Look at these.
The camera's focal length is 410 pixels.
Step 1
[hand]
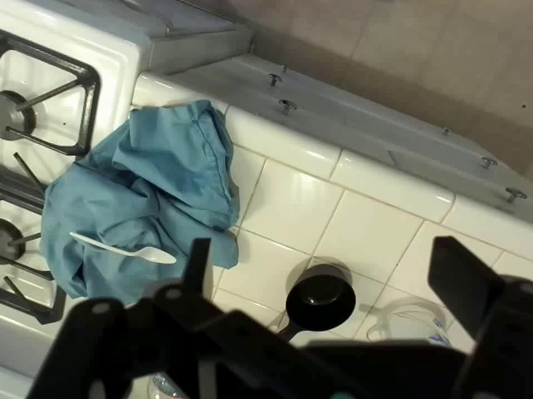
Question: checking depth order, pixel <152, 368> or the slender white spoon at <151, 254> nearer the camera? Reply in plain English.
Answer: Depth-wise, of pixel <152, 368> and the slender white spoon at <151, 254>, the nearer is pixel <152, 368>.

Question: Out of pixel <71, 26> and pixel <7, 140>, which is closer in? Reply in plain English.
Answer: When pixel <71, 26> and pixel <7, 140> are compared by distance to the camera, the closer is pixel <71, 26>.

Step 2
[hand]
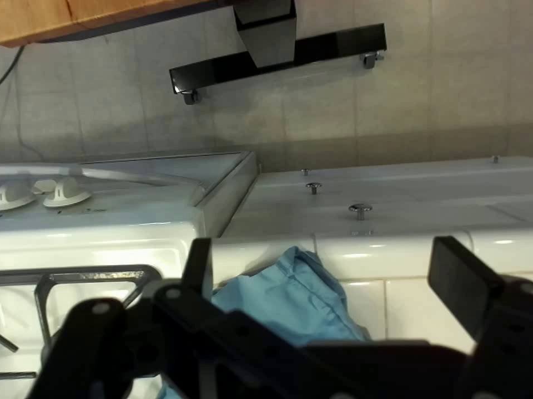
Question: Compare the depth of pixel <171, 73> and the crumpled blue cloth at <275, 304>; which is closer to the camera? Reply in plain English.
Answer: In the depth comparison of pixel <171, 73> and the crumpled blue cloth at <275, 304>, the closer one is the crumpled blue cloth at <275, 304>.

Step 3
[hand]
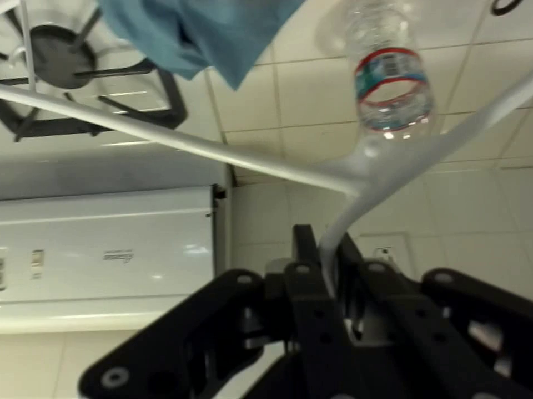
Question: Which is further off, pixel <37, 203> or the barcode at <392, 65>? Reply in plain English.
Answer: Between pixel <37, 203> and the barcode at <392, 65>, the more distant from the lens is pixel <37, 203>.

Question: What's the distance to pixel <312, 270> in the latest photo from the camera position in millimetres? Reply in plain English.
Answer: The distance from the camera to pixel <312, 270> in the latest photo is 128mm.

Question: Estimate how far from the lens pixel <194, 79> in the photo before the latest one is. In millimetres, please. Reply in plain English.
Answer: The z-distance from the camera to pixel <194, 79> in the photo before the latest one is 1351mm.

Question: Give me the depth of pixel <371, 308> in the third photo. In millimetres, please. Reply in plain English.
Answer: From the lens, pixel <371, 308> in the third photo is about 117mm away.

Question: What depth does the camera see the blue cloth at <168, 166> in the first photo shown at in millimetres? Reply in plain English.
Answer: Seen from the camera, the blue cloth at <168, 166> in the first photo shown lies at a depth of 529mm.

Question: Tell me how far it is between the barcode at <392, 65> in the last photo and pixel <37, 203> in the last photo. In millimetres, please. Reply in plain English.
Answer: From the barcode at <392, 65> in the last photo to pixel <37, 203> in the last photo it is 482mm.

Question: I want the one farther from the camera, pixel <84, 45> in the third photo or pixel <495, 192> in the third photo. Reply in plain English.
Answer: Of pixel <84, 45> in the third photo and pixel <495, 192> in the third photo, the more remote from the camera is pixel <495, 192> in the third photo.

